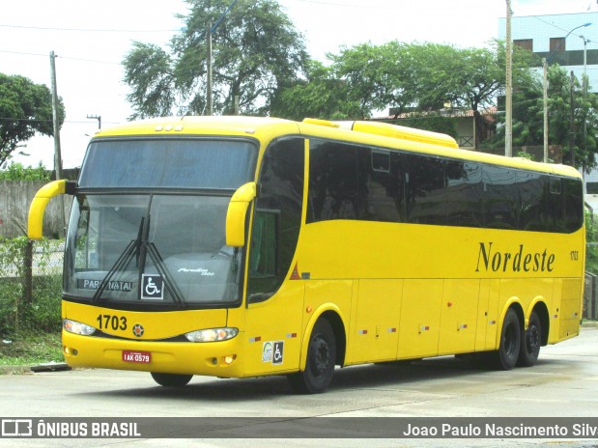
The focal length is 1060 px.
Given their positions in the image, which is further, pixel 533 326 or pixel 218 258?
pixel 533 326

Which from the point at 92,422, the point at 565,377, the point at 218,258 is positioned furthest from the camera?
the point at 565,377

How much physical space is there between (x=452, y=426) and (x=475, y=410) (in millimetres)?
1454

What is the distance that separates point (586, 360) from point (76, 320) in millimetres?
12150

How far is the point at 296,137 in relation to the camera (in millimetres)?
13649

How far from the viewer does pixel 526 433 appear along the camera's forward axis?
1085 centimetres

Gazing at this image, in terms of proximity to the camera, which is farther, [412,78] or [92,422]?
[412,78]

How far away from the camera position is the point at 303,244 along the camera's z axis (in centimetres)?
1365

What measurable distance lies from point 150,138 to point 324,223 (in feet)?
8.45

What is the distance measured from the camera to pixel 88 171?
13.5m

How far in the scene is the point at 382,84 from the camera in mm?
79100

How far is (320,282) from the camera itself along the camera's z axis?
14.0 metres

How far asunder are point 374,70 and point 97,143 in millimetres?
65968

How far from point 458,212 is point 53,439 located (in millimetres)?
9804

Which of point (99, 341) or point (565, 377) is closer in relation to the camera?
point (99, 341)

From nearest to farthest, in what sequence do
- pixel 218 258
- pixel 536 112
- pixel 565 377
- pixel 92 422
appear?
pixel 92 422 → pixel 218 258 → pixel 565 377 → pixel 536 112

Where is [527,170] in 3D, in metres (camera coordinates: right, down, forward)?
(4.40, -1.03, 20.31)

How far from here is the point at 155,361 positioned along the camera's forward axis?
12.5 metres

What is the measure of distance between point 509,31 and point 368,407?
2325 centimetres

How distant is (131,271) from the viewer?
12.6m

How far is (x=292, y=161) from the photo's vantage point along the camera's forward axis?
13.5 metres

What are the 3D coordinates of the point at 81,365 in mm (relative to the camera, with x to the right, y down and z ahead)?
(-2675, 1742, 13042)

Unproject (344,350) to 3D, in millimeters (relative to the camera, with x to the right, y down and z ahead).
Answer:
(626, 1738, 14599)
